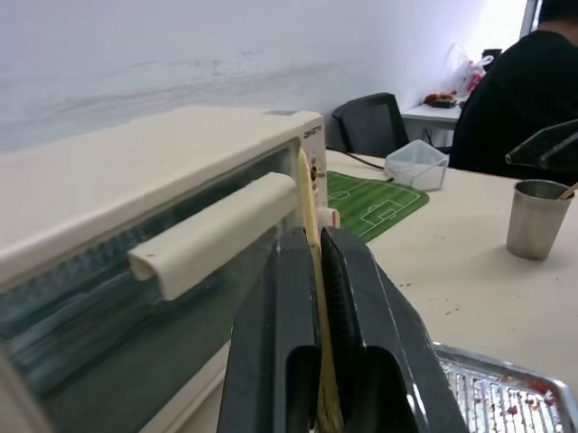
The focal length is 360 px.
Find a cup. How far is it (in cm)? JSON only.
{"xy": [537, 220], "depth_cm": 40.2}
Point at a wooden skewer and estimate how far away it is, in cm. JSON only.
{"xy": [310, 222], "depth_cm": 10.2}
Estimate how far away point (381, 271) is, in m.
0.073
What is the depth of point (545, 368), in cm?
28.4
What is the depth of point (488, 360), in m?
0.287
